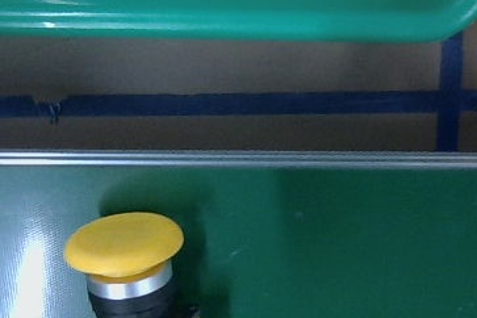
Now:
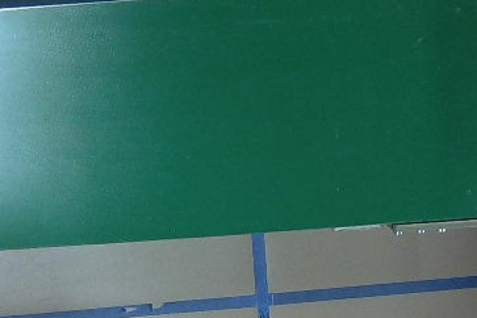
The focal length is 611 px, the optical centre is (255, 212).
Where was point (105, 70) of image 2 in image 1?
[266, 267]
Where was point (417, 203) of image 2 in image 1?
out of view
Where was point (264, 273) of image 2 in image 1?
out of view
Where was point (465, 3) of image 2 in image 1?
out of view
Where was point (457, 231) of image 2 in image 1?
out of view
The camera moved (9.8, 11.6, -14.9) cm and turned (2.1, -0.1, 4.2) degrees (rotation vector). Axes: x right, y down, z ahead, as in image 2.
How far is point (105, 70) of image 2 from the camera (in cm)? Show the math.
In image 1: (266, 267)
Lens distortion: small
With the camera's turn undone = (266, 267) rotated by (-2.1, 0.1, -4.2) degrees = (272, 289)
Disparity in y = 289 − 70 = 219 px
Pixels from centre = 289 − 212 = 77 px
Depth = (focal length × move down − pixels from centre × move ahead) ÷ disparity = (611 × 11.6 − 77 × (-14.9)) ÷ 219 = (7087.6 − (-1147.3)) ÷ 219 = 8234.9 ÷ 219 = 37.6 cm
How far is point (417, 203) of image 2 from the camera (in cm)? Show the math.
In image 1: out of view, so can't triangulate
Estimated depth ≈ 39.5 cm
